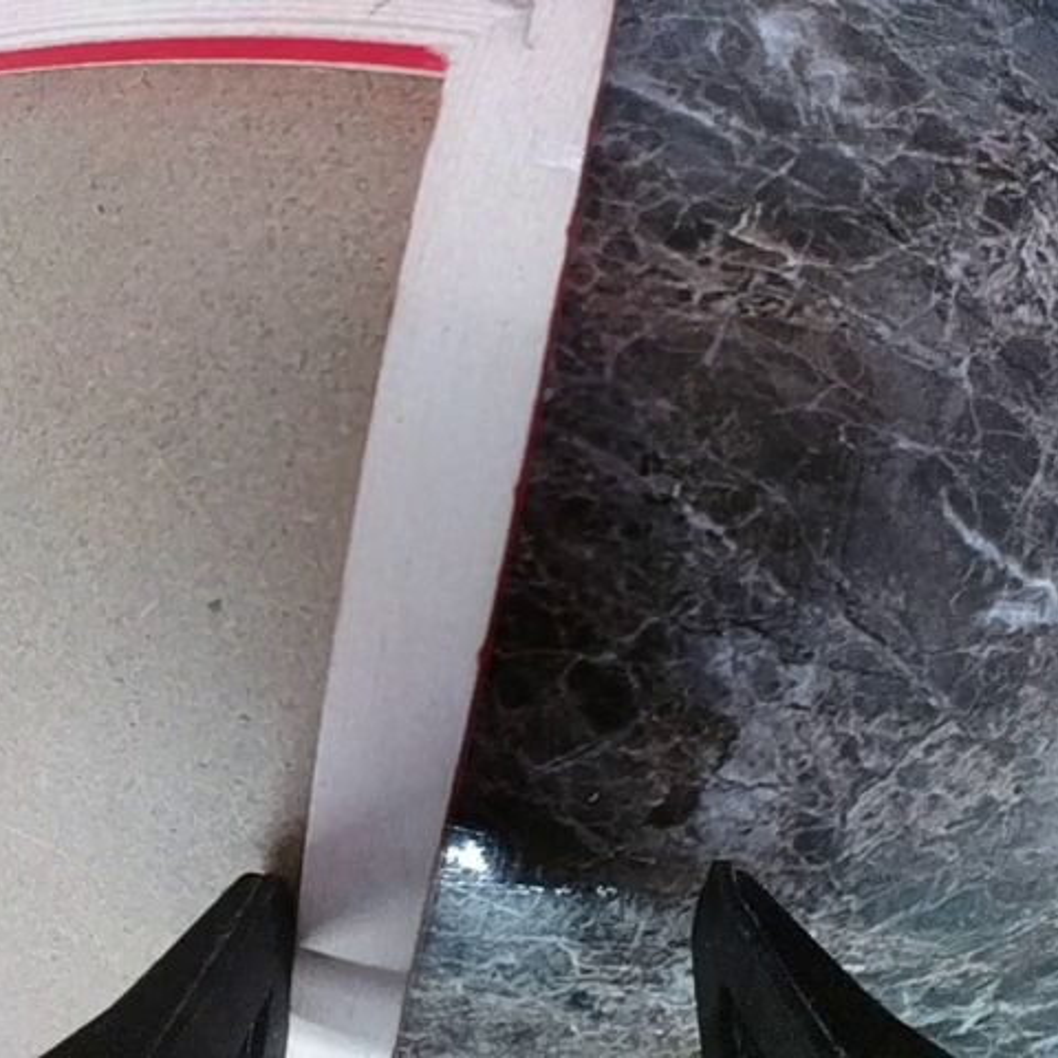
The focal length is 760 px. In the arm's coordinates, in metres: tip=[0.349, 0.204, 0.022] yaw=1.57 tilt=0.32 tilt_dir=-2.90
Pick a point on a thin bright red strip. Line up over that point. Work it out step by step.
Thin bright red strip: pixel (195, 49)
Going straight down, the gripper lands at: (500, 873)
Error right in the picture ≈ -0.043 m
Error up in the picture ≈ 0.121 m
Picture right, in the arm's axes = (cos(yaw), sin(yaw)) = (cos(1.57), sin(1.57)) = (0.001, 1.000)
Picture up, in the arm's axes = (-sin(yaw), cos(yaw)) = (-1.000, 0.001)
Move = error right · picture right + error up · picture up = -0.043 · (0.001, 1.000) + 0.121 · (-1.000, 0.001) = (-0.121, -0.043) m
Goal = tip + move = (0.349, 0.204) + (-0.121, -0.043) = (0.228, 0.161) m
Length of the move = √((-0.121)² + (-0.043)²) = 0.128 m
Lined up already (within 0.02 m)? 0.128 ≥ 0.02, so no
